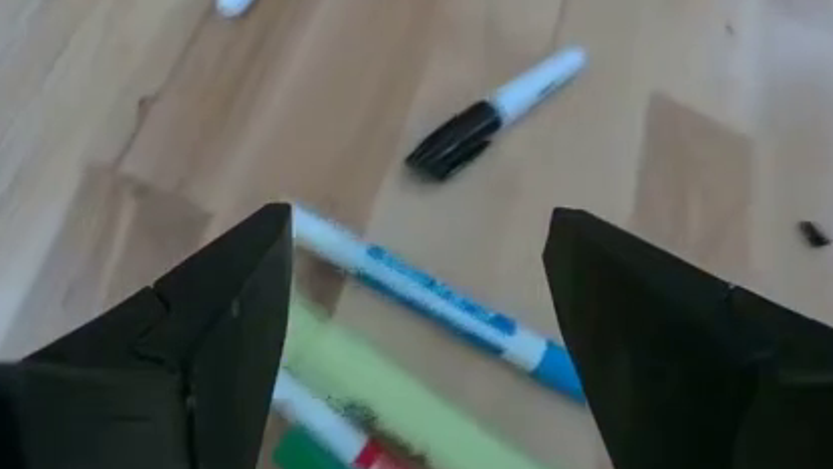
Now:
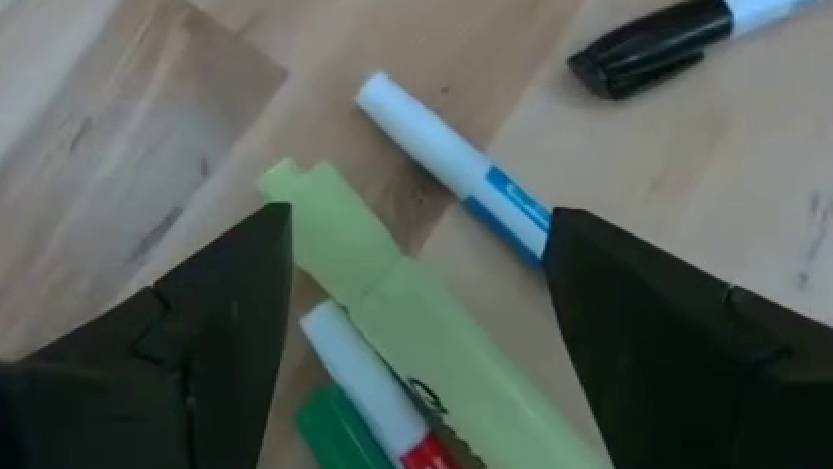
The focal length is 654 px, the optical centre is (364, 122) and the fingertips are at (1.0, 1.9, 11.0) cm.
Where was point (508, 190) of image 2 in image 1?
[385, 259]
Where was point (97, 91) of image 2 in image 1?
[75, 257]
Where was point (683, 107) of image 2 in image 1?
[487, 176]
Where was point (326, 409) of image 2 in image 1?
[296, 444]
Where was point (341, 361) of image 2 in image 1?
[298, 407]
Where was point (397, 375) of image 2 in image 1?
[339, 407]
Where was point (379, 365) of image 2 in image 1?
[326, 405]
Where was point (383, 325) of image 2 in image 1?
[320, 374]
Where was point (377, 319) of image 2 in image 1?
[314, 370]
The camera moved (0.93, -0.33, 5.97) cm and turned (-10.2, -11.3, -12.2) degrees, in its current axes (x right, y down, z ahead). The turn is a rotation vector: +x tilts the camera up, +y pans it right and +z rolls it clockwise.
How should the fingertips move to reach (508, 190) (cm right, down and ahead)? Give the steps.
In image 1: (385, 259)
Lens distortion: small
Without the rotation = (385, 259) rotated by (10.2, 11.3, 12.2) degrees = (497, 158)
Parallax in y = 158 - 190 = -32 px
Pixels from centre = 158 - 122 = 36 px
Depth = (focal length · move down - pixels from centre · move ahead) / parallax = (654 · (-0.33) - 36 · 5.97) / (-32) = (-215.82 - 214.92) / (-32) = -430.74 / (-32) = 13.5 cm
Right of the camera = (x - centre x) · depth / focal length = (508 - 364) · 13.5 / 654 = 3.0 cm
Down from the camera = (y - centre y) · depth / focal length = (190 - 122) · 13.5 / 654 = 1.4 cm
From the fingertips = (right, down, depth) - fingertips = (3.0, 1.4, 13.5) - (1.0, 1.9, 11.0) = (2.0, -0.5, 2.5) cm
Between the fingers? no
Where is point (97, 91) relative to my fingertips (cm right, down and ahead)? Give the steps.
In image 1: (75, 257)
Lens distortion: small
Without the rotation = (75, 257) rotated by (10.2, 11.3, 12.2) degrees = (212, 89)
Parallax in x = 212 - 97 = 115 px
Pixels from centre = 212 - 364 = -152 px
Depth = (focal length · move right - pixels from centre · move ahead) / parallax = (654 · 0.93 - (-152) · 5.97) / 115 = (608.22 - (-907.44)) / 115 = 1515.66 / 115 = 13.2 cm
Right of the camera = (x - centre x) · depth / focal length = (97 - 364) · 13.2 / 654 = -5.4 cm
Down from the camera = (y - centre y) · depth / focal length = (91 - 122) · 13.2 / 654 = -0.6 cm
From the fingertips = (right, down, depth) - fingertips = (-5.4, -0.6, 13.2) - (1.0, 1.9, 11.0) = (-6.4, -2.5, 2.2) cm
Between the fingers? no
